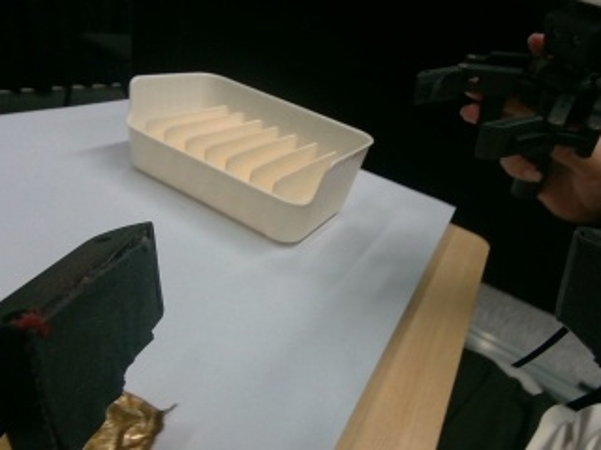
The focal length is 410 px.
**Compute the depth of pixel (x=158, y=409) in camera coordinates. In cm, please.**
It's about 20.4 centimetres away.

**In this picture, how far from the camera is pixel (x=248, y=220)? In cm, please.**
That's 38.5 centimetres.

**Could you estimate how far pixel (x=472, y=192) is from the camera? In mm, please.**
Roughly 1057 millimetres.

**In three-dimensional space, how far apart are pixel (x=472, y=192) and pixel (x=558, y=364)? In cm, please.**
roughly 69.2 centimetres

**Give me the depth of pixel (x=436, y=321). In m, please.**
It's about 0.358 metres away.

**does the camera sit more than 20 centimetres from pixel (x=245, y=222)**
yes

